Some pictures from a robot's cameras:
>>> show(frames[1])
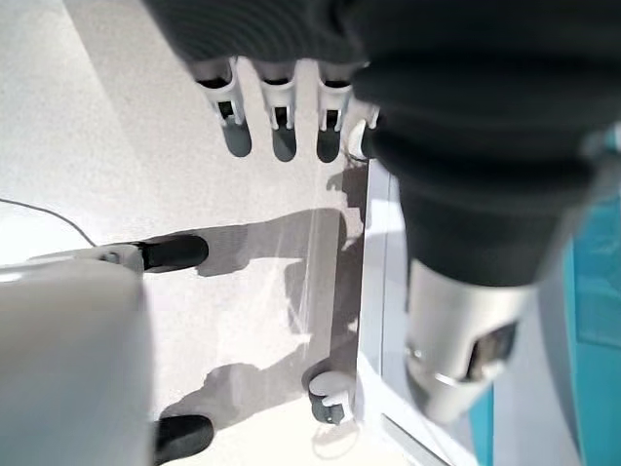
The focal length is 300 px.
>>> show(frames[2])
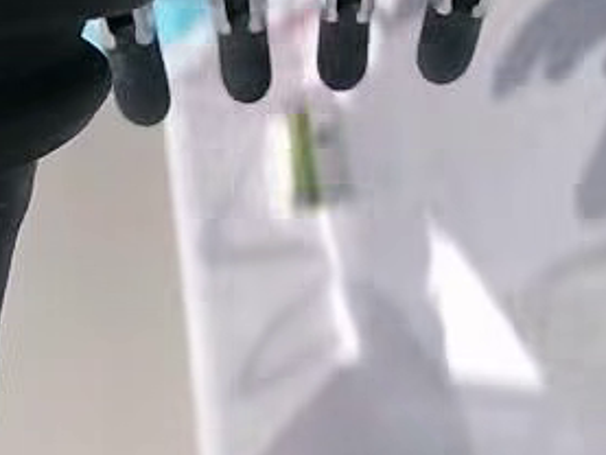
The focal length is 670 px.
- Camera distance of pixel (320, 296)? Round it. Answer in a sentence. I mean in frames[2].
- Pixel (320, 296) sits 46 centimetres from the camera.
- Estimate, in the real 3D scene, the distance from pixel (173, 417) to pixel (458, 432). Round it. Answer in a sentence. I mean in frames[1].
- Going straight from pixel (173, 417) to pixel (458, 432) covers 46 centimetres.
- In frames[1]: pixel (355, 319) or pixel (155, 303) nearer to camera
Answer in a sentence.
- Of the two, pixel (355, 319) and pixel (155, 303), the one nearest the camera is pixel (155, 303).
